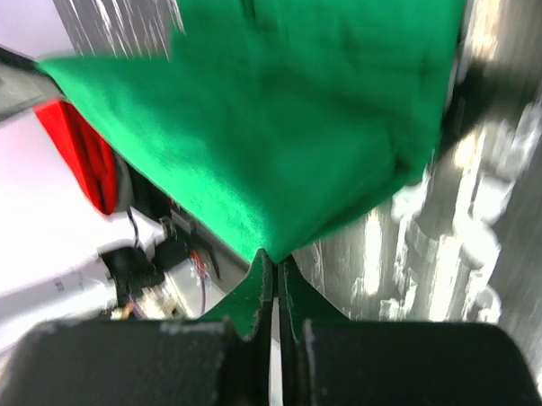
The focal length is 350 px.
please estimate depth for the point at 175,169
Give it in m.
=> 0.182 metres.
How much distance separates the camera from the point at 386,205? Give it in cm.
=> 22.0 centimetres.
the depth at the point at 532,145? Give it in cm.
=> 14.0 centimetres.
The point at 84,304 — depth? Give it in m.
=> 0.517 metres.
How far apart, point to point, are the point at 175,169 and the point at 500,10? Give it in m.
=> 0.154 metres.
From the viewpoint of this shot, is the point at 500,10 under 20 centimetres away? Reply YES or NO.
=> YES.
